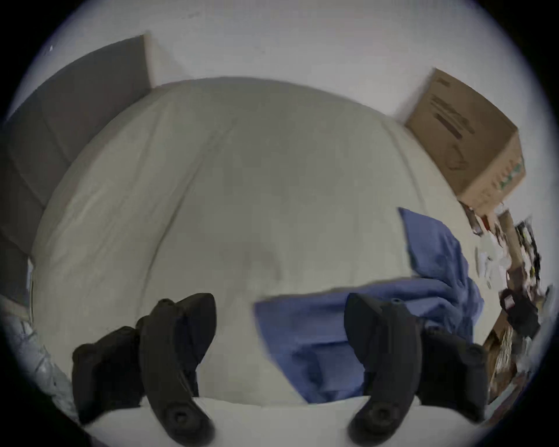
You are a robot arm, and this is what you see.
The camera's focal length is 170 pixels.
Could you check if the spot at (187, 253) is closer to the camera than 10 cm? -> no
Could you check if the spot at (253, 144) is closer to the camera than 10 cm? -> no
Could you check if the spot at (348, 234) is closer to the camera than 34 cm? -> yes
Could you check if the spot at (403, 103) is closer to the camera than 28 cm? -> no
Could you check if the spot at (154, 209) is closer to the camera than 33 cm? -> yes
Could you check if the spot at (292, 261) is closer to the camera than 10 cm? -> no
